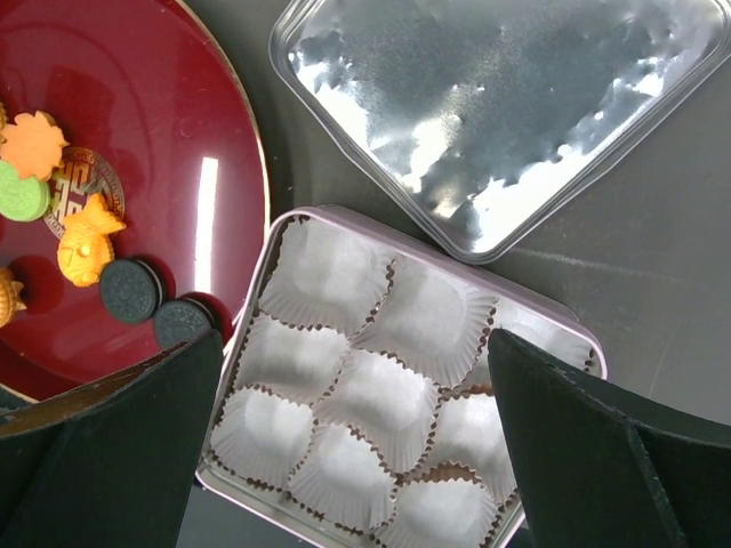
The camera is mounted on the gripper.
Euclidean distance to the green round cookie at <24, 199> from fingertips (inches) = 11.5
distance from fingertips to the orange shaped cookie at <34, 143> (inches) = 10.9
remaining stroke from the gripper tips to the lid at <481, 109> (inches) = 6.0
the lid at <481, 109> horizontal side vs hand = right
